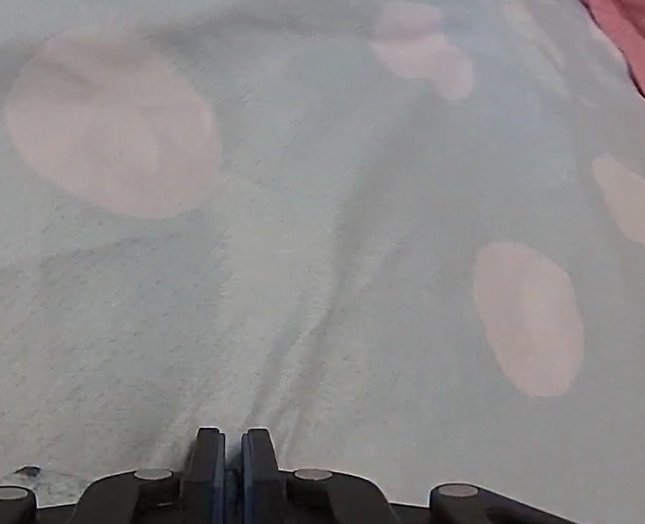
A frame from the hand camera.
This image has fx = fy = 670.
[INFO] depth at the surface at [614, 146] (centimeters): 42
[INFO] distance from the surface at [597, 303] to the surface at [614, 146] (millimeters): 173
